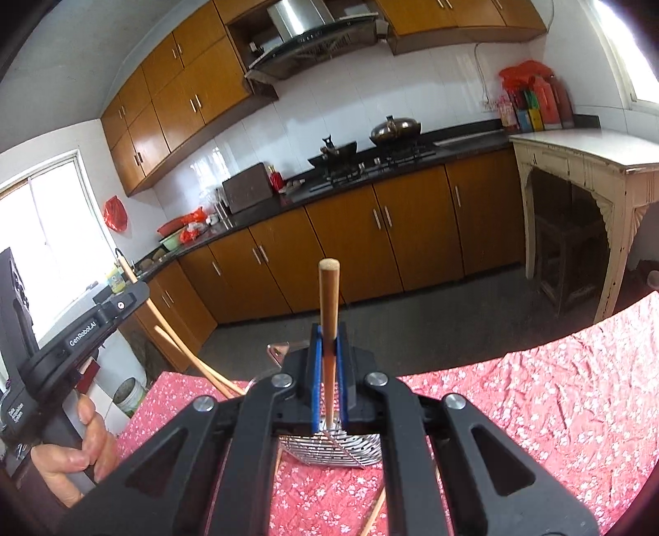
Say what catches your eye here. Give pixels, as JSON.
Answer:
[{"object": "floral cloth", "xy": [535, 412]}, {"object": "loose chopstick", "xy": [375, 515]}]

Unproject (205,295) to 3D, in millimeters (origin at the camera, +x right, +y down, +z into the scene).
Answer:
(-981, 207, 1843)

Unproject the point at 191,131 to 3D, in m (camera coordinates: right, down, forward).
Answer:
(-0.958, -0.957, 1.388)

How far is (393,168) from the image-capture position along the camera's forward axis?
1157mm

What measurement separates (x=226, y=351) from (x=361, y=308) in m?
1.00

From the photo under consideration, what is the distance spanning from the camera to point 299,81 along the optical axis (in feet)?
4.72

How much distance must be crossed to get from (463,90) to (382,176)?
1.01m

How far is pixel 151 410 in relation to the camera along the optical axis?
0.43 meters

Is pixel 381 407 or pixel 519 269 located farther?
pixel 519 269

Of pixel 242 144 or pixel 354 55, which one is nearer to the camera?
pixel 354 55

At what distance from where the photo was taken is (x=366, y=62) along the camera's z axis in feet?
4.20

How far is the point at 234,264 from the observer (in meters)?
1.61

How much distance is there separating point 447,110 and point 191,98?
175.5 cm

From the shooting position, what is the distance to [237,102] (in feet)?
4.08

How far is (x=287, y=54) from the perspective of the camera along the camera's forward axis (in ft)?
3.34

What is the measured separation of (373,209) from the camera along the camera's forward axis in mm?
1252

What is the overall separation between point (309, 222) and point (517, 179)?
46.02 inches
